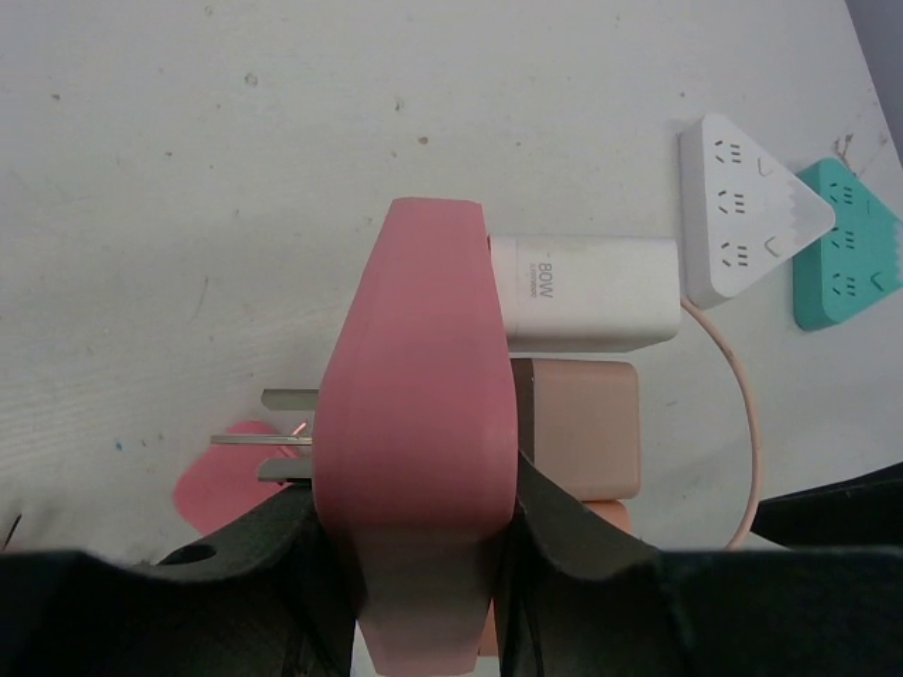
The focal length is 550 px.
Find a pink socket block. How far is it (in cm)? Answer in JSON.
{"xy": [415, 466], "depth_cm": 8.2}
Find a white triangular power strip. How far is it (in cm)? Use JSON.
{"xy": [751, 215], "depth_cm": 41.3}
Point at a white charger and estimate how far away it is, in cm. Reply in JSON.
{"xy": [574, 295], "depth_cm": 15.5}
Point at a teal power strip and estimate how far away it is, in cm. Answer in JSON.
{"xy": [848, 268], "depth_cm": 45.1}
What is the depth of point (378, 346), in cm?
9.5
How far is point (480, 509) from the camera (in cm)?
8.4
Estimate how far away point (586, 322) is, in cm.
15.5
